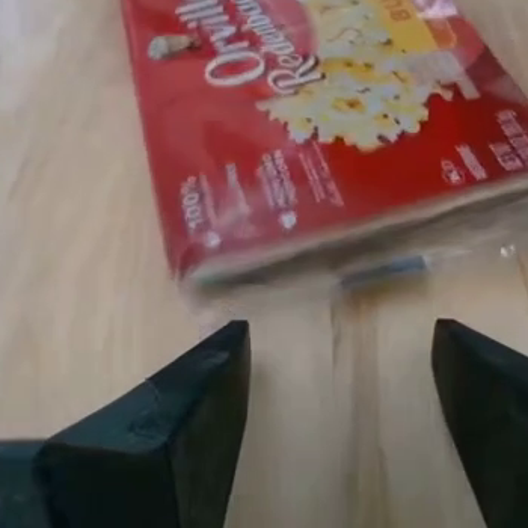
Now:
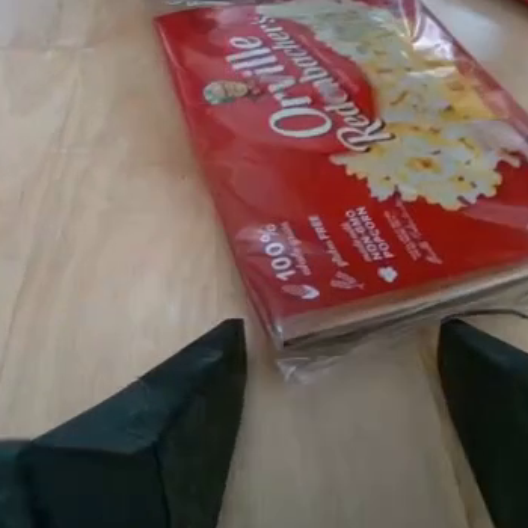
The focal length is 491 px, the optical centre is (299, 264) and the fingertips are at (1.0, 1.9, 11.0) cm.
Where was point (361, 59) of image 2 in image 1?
out of view
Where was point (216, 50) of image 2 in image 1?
[167, 3]
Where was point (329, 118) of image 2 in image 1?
[263, 62]
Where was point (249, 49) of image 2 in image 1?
[198, 0]
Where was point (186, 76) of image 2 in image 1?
[137, 31]
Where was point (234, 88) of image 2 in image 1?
[178, 41]
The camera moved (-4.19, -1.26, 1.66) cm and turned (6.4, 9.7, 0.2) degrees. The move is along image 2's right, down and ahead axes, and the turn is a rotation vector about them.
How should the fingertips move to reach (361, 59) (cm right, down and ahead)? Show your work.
Match in image 1: out of view, so can't triangulate
Depth by eye ≈ 14.0 cm
Right of the camera = (x − centre x) × depth / focal length = (361 − 299) × 14.0 / 491 = 1.8 cm
Down from the camera = (y − centre y) × depth / focal length = (59 − 264) × 14.0 / 491 = -5.8 cm
From the fingertips = (right, down, depth) − fingertips = (1.8, -5.8, 14.0) − (1.0, 1.9, 11.0) = (0.8, -7.7, 3.0) cm
Between the fingers? no
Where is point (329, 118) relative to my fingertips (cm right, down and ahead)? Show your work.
Match in image 1: (263, 62)
Lens distortion: small
Without the rotation = (263, 62) rotated by (-6.4, -9.7, -0.2) degrees = (180, 119)
Shift in x = 180 − 329 = -149 px
Pixels from centre = 180 − 299 = -119 px
Depth = (focal length × move right − pixels from centre × move ahead) / shift = (491 × (-4.19) − (-119) × 1.66) / (-149) = (-2057.29 − (-197.54)) / (-149) = -1859.75 / (-149) = 12.5 cm
Right of the camera = (x − centre x) × depth / focal length = (329 − 299) × 12.5 / 491 = 0.8 cm
Down from the camera = (y − centre y) × depth / focal length = (118 − 264) × 12.5 / 491 = -3.7 cm
From the fingertips = (right, down, depth) − fingertips = (0.8, -3.7, 12.5) − (1.0, 1.9, 11.0) = (-0.2, -5.6, 1.5) cm
Between the fingers? no
